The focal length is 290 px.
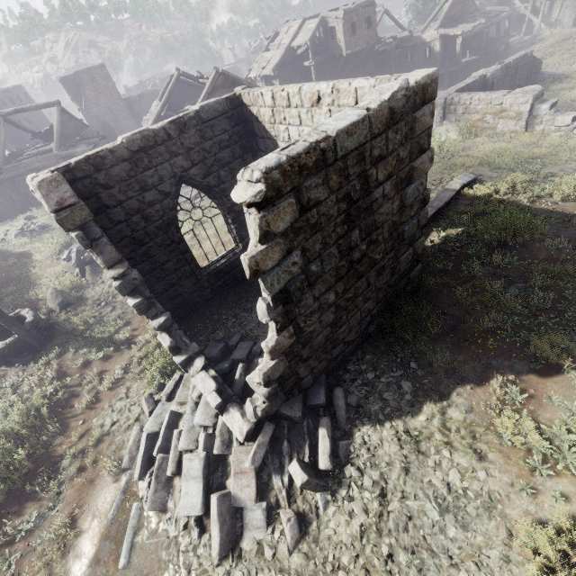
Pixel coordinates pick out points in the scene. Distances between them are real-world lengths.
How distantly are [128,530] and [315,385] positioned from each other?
4.25 m

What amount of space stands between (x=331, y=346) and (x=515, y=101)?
1789 cm

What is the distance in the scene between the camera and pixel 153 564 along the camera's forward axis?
4730 mm

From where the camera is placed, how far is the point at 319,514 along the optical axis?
473cm

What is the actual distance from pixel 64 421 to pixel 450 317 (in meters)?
10.0

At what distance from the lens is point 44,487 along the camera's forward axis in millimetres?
6203

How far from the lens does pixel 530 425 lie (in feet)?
15.0

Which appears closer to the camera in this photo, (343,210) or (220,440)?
(343,210)

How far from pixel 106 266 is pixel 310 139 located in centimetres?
507

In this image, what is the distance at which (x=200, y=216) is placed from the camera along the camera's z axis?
58.8ft

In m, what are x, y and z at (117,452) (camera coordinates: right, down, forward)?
(-3.80, 3.66, 6.42)

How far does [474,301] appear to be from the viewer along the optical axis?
22.5 feet

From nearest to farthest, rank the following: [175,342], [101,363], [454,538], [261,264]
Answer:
[261,264], [454,538], [175,342], [101,363]

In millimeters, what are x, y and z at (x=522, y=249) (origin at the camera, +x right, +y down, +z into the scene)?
(5985, -976, 7352)

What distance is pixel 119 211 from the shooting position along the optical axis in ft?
24.3

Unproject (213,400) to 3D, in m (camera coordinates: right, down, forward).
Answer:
(-1.41, 2.15, 5.48)

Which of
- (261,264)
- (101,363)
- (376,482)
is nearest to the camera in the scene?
(261,264)

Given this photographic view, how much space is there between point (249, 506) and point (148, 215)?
7199mm

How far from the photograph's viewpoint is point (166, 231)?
8.44m

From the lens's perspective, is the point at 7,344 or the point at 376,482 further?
the point at 7,344

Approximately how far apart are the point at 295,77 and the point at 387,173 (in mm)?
32136

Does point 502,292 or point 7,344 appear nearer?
point 502,292

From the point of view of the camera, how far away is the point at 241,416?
5.32 metres
